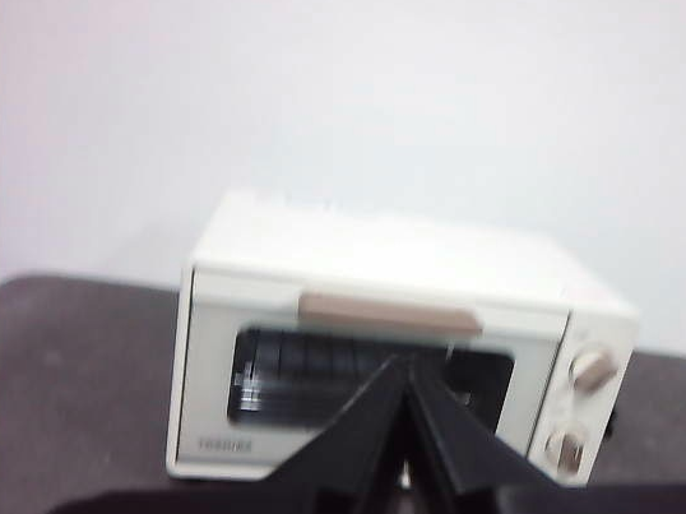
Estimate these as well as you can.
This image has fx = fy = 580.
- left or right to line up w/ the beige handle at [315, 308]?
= left
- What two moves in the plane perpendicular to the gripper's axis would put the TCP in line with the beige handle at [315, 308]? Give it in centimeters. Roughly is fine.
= left: 6; down: 11
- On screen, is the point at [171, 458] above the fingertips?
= no
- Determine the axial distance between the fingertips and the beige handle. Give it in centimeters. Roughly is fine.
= 27
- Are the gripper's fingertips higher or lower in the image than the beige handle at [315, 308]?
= lower
